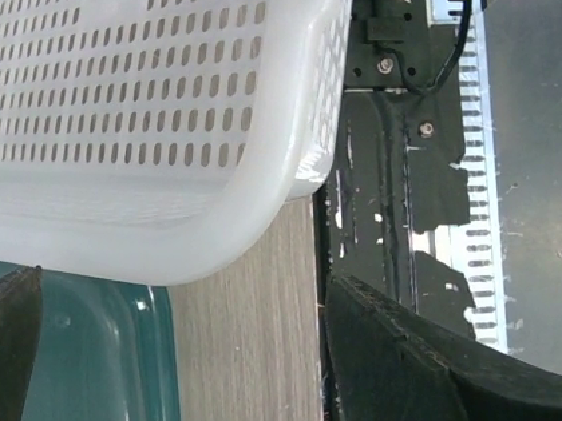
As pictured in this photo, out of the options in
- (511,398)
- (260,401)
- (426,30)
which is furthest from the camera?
(426,30)

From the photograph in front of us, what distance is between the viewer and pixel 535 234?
0.450 meters

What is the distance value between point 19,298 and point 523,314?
1.309 feet

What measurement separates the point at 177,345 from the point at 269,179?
295 mm

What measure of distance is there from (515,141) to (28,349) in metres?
0.403

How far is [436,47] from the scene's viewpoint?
1.430ft

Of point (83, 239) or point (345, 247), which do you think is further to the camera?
point (345, 247)

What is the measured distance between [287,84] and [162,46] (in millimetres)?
135

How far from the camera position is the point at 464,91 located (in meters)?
0.444

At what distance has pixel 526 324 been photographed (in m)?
0.445

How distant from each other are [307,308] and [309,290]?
0.012 meters

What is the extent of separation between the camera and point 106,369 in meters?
0.295

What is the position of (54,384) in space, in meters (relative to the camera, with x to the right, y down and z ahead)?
(-0.118, 0.091, 0.287)

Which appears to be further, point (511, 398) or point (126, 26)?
point (126, 26)

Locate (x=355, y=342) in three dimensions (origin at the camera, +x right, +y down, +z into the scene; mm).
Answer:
(15, 28, 126)

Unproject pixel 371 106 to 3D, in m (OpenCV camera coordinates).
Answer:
(0.062, -0.074, 0.427)

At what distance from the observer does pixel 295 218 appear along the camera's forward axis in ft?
1.347

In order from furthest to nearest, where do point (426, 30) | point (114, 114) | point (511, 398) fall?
1. point (426, 30)
2. point (114, 114)
3. point (511, 398)

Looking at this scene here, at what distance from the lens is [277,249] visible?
40.7 centimetres

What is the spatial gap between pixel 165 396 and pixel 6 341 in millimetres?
283

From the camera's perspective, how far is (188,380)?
0.386m

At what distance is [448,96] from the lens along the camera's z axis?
43.8cm

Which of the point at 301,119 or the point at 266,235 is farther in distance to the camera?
the point at 266,235
